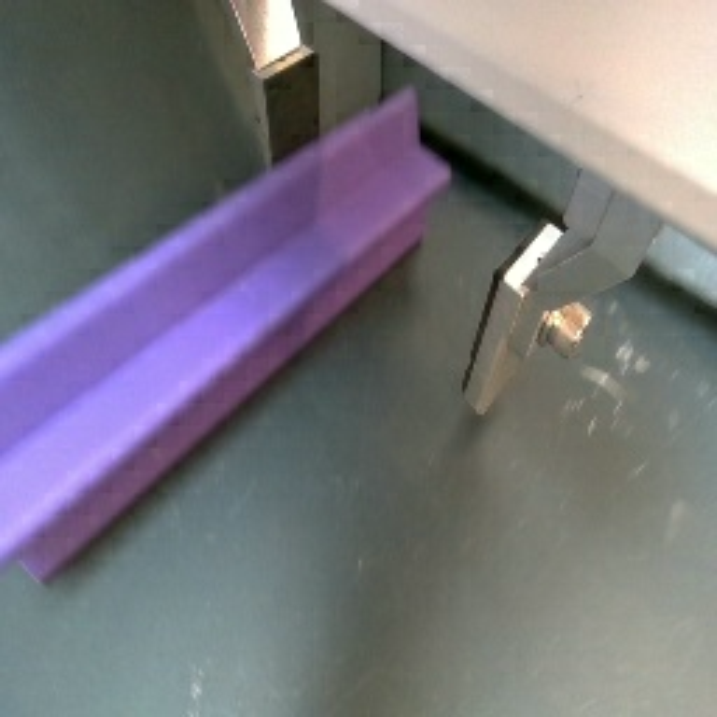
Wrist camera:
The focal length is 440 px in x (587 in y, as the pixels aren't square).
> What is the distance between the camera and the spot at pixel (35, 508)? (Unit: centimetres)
9.3cm
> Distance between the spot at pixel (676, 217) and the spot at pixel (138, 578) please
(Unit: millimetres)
125mm
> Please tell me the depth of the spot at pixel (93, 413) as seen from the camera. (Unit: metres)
0.104m
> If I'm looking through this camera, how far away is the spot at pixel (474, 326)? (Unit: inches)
6.2in
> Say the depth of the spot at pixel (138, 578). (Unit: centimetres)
11.1cm
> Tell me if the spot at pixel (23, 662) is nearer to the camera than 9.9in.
yes
